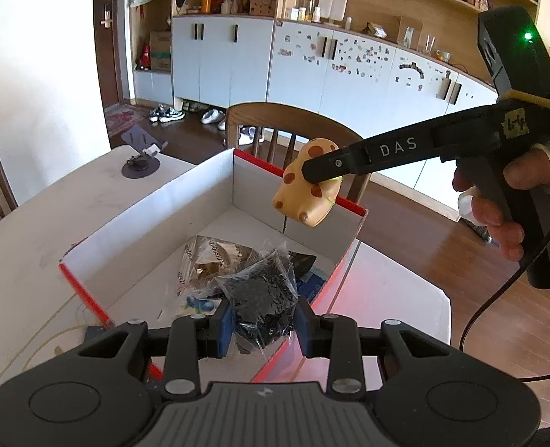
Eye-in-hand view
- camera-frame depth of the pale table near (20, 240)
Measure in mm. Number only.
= 346
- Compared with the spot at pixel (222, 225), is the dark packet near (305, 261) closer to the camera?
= yes
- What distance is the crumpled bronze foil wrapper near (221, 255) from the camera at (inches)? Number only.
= 13.1
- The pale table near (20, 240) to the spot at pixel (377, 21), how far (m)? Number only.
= 2.158
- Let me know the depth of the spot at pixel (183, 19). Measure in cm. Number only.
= 182.7
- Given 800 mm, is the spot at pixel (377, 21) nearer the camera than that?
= no
